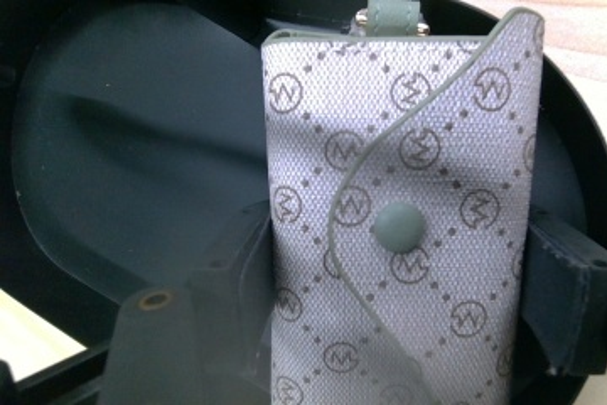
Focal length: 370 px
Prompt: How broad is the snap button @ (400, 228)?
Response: about 1.0 cm

